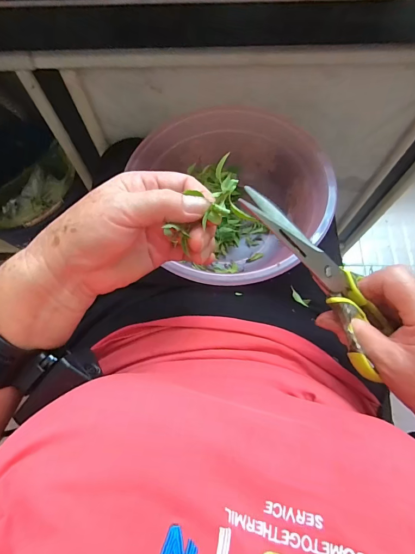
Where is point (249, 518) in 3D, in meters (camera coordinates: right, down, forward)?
(0.021, 0.121, 0.166)

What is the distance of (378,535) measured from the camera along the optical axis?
0.543ft

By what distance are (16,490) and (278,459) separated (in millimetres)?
140

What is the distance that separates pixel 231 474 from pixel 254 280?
0.217 m

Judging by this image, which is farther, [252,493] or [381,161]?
[381,161]

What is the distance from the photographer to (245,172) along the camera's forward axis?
0.519 m

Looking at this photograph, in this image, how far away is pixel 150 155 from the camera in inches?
17.64

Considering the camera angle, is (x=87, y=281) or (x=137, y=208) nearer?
(x=137, y=208)

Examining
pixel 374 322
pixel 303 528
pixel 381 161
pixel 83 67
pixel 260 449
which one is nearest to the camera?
pixel 303 528

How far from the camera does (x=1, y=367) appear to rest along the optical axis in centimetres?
22.4

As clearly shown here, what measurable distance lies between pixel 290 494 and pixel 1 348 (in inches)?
7.94

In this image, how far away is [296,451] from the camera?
190 millimetres

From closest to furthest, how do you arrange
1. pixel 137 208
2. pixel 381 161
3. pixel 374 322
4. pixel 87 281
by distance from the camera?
pixel 137 208
pixel 87 281
pixel 374 322
pixel 381 161

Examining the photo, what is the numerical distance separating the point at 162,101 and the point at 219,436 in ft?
1.524

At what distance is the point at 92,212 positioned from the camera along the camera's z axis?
0.212 meters

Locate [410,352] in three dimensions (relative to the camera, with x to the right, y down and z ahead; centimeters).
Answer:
(14.7, 5.4, 23.8)

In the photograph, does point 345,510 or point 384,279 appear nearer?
point 345,510

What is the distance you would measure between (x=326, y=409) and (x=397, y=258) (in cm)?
104.6

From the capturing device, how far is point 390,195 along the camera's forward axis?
0.729 metres

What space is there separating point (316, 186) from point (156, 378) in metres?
0.320

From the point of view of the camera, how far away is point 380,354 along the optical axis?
24.8 centimetres

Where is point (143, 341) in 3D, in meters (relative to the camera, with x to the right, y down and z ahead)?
(-0.060, 0.060, 0.304)

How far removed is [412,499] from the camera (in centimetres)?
18.7
